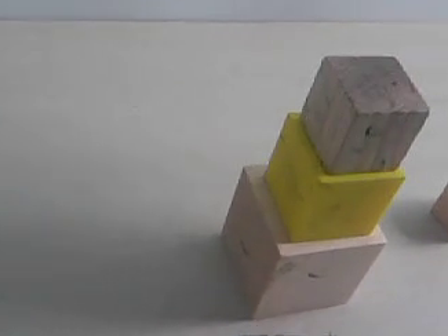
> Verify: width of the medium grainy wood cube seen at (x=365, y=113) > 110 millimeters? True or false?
false
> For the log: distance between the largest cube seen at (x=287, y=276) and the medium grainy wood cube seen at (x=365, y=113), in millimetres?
Somewhere around 132 millimeters.
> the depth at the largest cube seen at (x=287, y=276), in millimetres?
446 millimeters or so.
